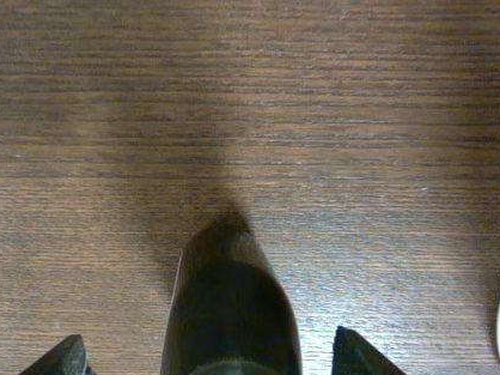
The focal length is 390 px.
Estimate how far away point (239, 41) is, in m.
0.140
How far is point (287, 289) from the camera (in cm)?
15.8
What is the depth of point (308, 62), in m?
0.141
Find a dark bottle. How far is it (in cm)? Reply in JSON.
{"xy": [230, 351], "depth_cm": 7.6}
